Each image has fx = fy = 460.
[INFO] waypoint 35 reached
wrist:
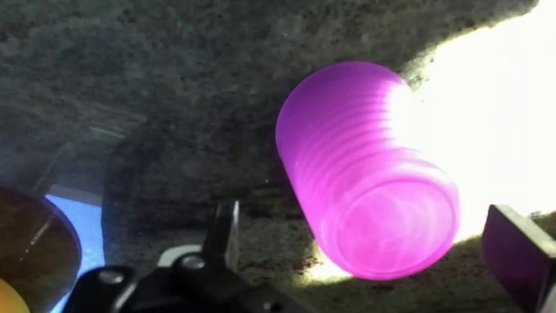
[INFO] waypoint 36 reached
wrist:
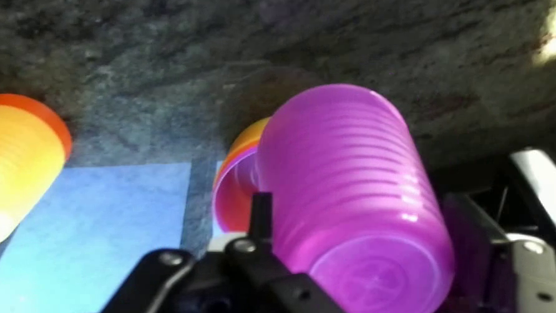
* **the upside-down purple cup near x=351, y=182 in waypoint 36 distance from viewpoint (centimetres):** 15.0
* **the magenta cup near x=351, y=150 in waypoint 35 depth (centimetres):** 17.1
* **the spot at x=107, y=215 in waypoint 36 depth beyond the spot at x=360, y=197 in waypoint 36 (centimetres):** 28.0
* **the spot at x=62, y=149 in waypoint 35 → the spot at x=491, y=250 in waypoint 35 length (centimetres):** 20.3
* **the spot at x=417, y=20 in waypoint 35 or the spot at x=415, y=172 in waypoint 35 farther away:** spot at x=417, y=20 in waypoint 35
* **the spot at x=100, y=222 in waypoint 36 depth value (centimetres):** 42.9
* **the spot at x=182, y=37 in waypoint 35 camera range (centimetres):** 21.3
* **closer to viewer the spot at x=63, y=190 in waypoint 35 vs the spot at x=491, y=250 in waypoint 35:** spot at x=491, y=250 in waypoint 35
